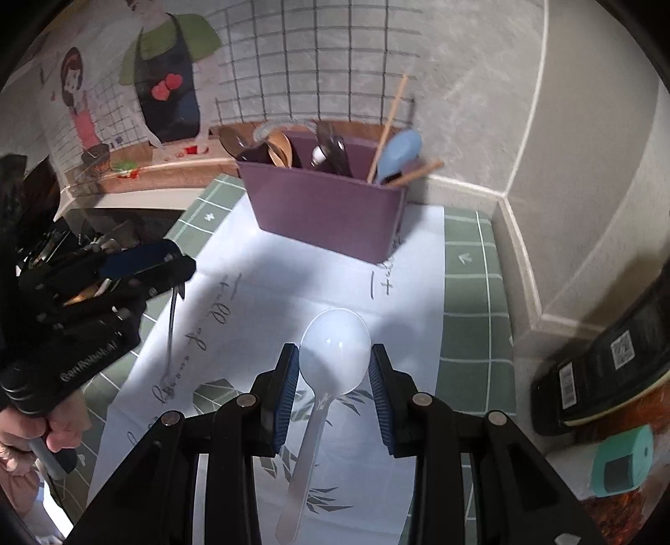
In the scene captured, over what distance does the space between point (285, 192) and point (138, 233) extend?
9.93 inches

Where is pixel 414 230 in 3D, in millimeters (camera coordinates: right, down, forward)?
(103, -70, 315)

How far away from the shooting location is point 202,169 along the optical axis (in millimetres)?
383

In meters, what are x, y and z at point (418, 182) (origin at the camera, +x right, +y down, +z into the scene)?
(0.114, -0.138, 0.316)

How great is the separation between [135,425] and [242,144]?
1.063 ft

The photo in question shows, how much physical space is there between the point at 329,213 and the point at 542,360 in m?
0.28

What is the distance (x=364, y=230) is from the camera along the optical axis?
0.25 m

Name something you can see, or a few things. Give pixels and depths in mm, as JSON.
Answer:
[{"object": "white spoon", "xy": [335, 356], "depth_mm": 132}, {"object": "purple caddy", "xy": [331, 210], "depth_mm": 251}]

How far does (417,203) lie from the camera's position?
1.107 ft

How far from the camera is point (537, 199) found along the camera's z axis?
203 millimetres

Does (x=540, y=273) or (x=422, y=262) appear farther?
(x=422, y=262)

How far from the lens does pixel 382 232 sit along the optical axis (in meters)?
0.25

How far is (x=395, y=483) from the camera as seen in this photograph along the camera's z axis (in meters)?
0.15

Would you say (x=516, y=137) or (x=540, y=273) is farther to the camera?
(x=516, y=137)

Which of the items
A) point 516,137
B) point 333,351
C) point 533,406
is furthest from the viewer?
point 516,137

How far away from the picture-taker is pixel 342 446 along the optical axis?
6.91 inches

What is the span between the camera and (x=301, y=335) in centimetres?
23.6

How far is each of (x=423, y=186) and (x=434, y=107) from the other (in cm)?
11.2
